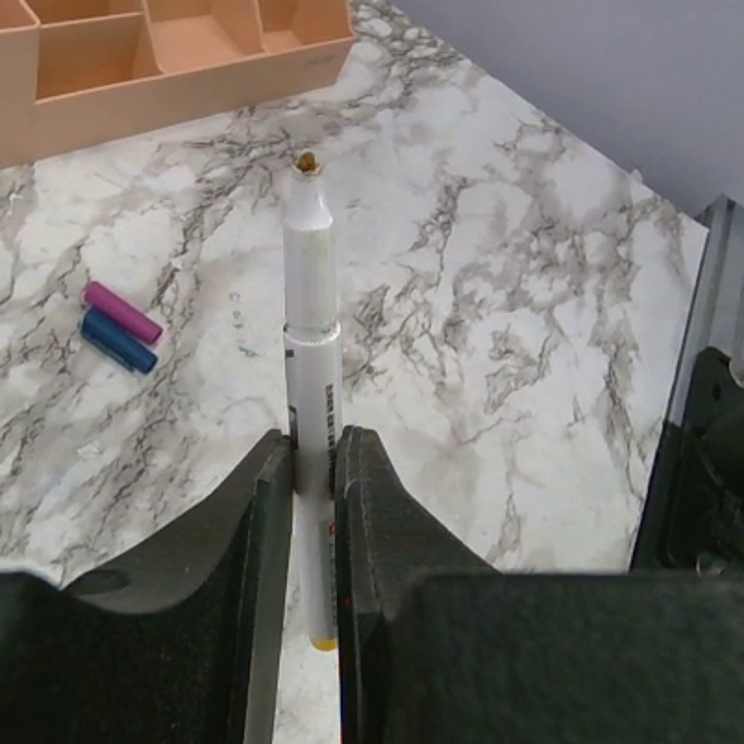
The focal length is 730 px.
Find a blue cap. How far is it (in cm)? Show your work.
Position in the image: (104, 332)
Edge pixels: (84, 318), (151, 368)
Size in pixels = √((151 − 84)² + (368 − 318)²) = 84 px
Physical size ≈ 4.0 cm
Depth = focal length × physical size ÷ size in pixels = 730 × 4.0 ÷ 84 = 34.8 cm
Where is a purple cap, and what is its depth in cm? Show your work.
Position in the image: (99, 295)
Edge pixels: (85, 287), (158, 338)
Size in pixels = √((158 − 85)² + (338 − 287)²) = 89 px
Physical size ≈ 4.4 cm
Depth = focal length × physical size ÷ size in pixels = 730 × 4.4 ÷ 89 = 36.1 cm
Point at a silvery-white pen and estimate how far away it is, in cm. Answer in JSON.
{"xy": [310, 243], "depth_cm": 11.5}
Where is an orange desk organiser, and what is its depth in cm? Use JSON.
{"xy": [0, 32], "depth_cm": 32.4}
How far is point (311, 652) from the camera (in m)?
0.32
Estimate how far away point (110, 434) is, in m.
0.34
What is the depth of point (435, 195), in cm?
52.4
